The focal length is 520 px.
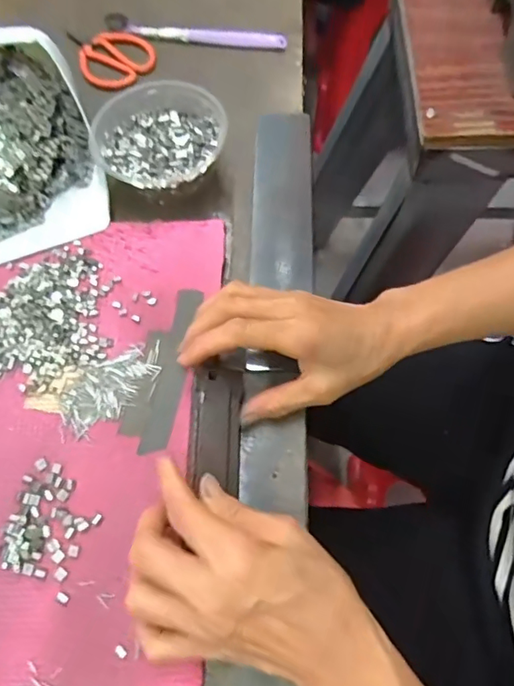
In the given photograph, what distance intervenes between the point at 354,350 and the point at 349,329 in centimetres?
1.3

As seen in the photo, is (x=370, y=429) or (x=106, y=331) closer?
(x=106, y=331)

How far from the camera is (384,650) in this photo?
257mm

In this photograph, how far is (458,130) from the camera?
506 millimetres

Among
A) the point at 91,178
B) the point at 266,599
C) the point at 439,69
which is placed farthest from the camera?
the point at 439,69

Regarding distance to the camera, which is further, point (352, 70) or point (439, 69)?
point (352, 70)

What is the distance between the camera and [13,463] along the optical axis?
0.344 m

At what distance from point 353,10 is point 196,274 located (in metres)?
0.980

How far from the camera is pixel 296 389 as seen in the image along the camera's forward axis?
13.41 inches

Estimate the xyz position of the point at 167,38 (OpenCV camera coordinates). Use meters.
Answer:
(-0.091, -0.308, 0.524)

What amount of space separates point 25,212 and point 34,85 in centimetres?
10.4

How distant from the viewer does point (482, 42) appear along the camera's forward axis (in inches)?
21.63

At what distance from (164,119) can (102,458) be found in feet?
0.932

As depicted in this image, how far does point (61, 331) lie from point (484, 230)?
1075 millimetres

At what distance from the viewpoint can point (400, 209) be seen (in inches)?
24.12

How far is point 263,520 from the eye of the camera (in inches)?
11.44

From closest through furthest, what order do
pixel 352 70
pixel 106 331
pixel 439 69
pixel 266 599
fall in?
pixel 266 599 → pixel 106 331 → pixel 439 69 → pixel 352 70

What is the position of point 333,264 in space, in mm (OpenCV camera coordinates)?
(181, -184, 1220)

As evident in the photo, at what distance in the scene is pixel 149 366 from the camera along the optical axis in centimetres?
36.9

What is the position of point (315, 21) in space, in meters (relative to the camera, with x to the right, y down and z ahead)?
(0.131, -0.724, 1.168)

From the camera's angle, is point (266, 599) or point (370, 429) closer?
point (266, 599)

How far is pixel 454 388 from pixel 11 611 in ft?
1.503

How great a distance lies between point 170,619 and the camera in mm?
268
